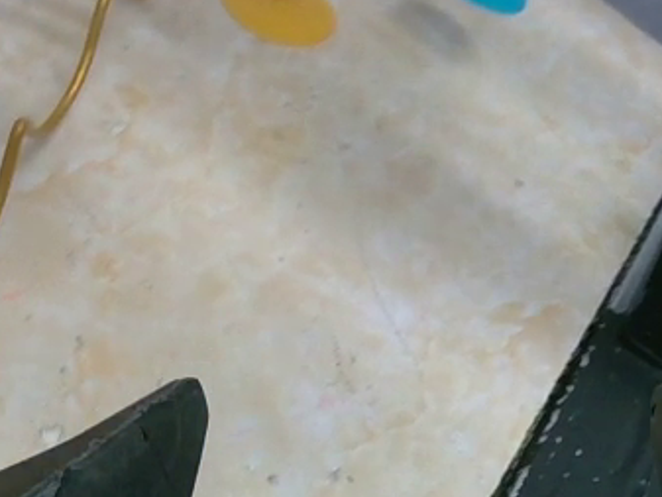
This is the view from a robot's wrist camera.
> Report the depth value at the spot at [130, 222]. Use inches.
15.2 in
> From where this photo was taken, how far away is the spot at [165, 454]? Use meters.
0.131 m
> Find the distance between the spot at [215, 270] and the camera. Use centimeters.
38.3 cm
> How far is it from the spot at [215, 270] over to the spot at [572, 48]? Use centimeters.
38.2 cm
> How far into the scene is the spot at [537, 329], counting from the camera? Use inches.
16.7 in
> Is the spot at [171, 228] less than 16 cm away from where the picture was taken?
no
